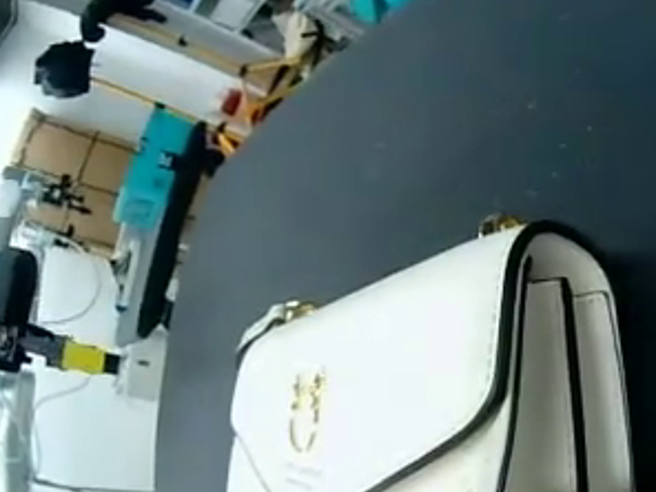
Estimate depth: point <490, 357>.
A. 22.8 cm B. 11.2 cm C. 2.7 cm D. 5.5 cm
B.
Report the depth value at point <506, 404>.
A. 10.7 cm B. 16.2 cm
A.
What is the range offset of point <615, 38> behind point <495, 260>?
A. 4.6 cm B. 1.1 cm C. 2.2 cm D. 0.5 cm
A.
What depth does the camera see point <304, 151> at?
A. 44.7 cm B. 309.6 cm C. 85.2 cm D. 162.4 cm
A.
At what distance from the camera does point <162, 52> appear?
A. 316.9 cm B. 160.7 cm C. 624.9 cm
A.
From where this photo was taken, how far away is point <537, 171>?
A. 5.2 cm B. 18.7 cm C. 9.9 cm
B.
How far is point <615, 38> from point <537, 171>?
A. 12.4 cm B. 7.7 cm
B.
